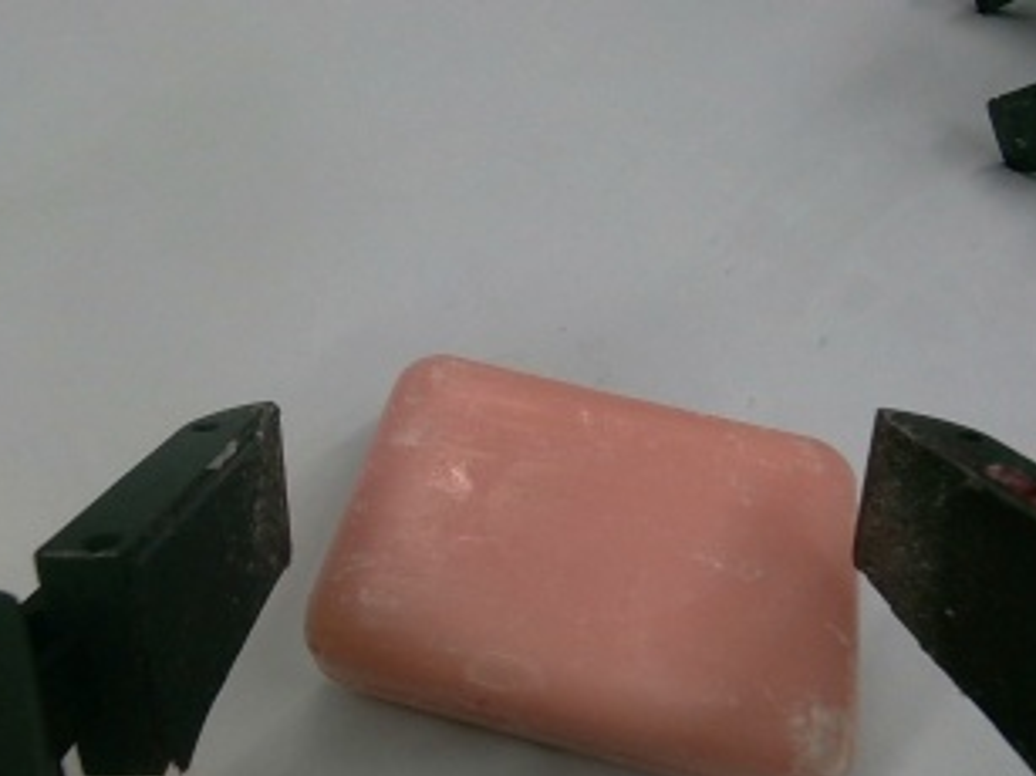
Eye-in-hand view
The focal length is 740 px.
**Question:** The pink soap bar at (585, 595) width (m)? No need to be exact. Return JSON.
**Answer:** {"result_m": 0.07}

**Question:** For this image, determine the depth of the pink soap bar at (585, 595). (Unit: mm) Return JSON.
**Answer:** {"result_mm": 100}

